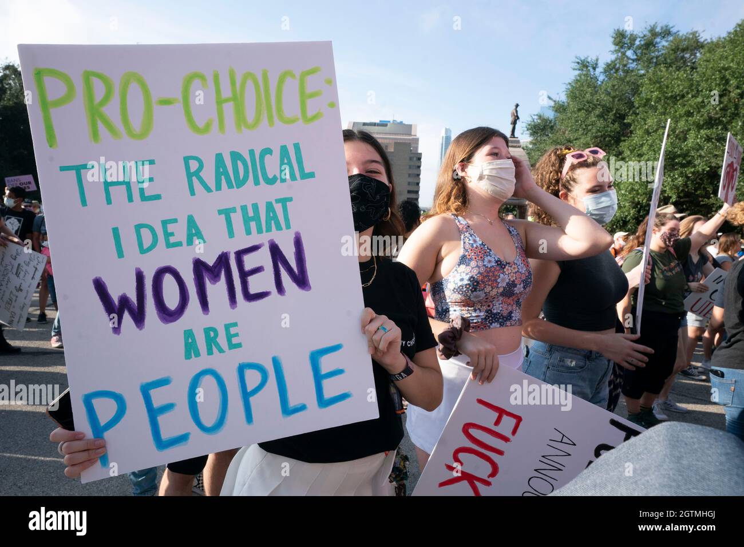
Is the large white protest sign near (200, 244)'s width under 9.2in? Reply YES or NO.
NO.
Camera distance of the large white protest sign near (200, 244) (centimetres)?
102cm.
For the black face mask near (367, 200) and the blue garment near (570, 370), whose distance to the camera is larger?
The blue garment.
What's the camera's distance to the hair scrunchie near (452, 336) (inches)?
52in.
